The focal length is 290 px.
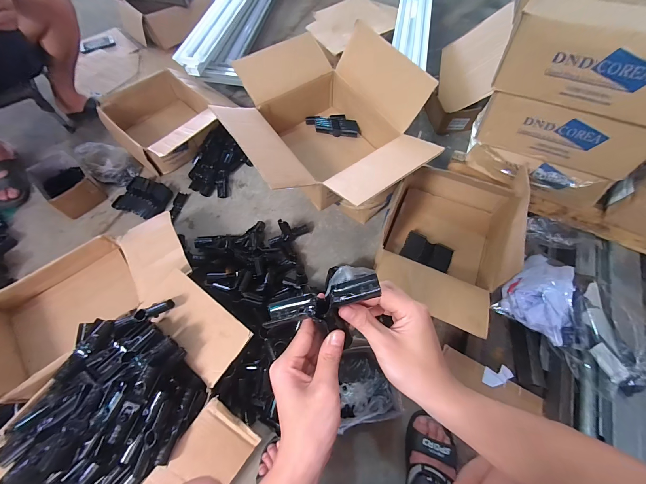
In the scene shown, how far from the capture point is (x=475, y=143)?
778 millimetres

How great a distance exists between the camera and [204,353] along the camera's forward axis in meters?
0.617

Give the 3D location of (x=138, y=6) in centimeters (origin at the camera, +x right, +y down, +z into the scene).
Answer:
(-87.8, -112.2, 136.5)

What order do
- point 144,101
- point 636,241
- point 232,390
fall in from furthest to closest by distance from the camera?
point 144,101
point 636,241
point 232,390

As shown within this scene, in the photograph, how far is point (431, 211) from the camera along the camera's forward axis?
34.75 inches

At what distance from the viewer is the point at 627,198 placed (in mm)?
661

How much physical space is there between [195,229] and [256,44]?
40.77 inches

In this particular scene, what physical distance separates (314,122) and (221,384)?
0.768 meters

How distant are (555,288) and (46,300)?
128.4cm

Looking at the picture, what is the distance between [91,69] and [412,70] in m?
1.514

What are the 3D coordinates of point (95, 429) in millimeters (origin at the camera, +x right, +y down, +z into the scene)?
(-398, 328, 497)

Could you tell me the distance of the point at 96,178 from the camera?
98.4 centimetres

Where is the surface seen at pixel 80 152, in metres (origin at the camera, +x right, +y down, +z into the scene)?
(-0.858, -0.317, 1.012)

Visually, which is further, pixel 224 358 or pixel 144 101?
pixel 144 101

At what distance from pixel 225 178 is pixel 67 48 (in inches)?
25.48

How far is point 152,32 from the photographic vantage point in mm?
1292

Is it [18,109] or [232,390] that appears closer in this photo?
[232,390]

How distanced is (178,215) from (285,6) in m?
1.350

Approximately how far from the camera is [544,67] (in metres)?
0.535

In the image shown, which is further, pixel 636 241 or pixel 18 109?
pixel 18 109

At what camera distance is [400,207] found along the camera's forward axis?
0.913 metres

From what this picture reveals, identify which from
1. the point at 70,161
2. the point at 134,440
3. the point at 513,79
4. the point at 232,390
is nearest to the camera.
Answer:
the point at 134,440

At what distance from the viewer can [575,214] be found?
784 mm
